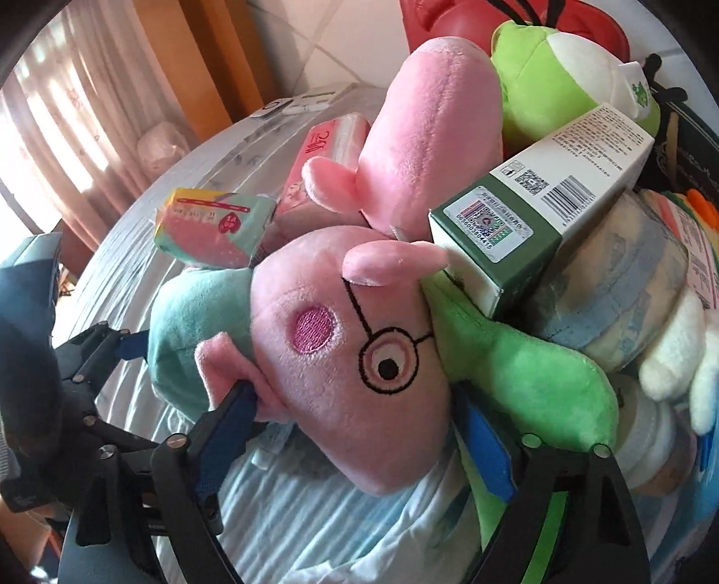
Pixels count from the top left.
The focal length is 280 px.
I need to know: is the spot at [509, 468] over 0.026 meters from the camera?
yes
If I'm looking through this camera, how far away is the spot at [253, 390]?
0.099 meters
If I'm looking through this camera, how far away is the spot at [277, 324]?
0.096 meters
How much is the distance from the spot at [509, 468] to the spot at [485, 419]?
0.021 meters
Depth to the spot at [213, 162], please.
0.417 meters
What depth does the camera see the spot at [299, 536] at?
0.122 meters
